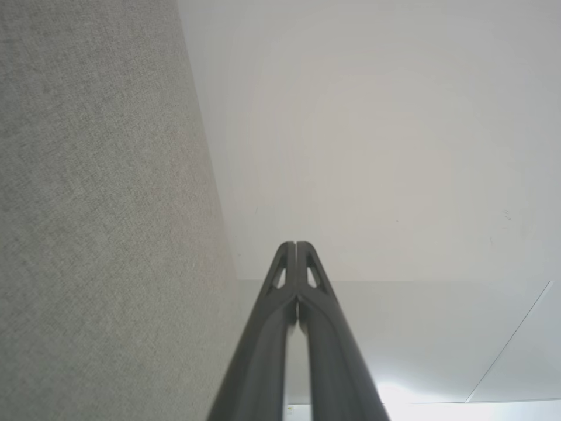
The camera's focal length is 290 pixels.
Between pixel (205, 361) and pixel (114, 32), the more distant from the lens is pixel (205, 361).
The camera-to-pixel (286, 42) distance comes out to 49.1 centimeters.
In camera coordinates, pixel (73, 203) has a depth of 16.9 centimeters.
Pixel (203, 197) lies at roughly 36.5 centimeters from the camera.
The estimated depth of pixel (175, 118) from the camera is 29.3 centimeters.
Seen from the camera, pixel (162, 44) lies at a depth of 27.3 centimeters.
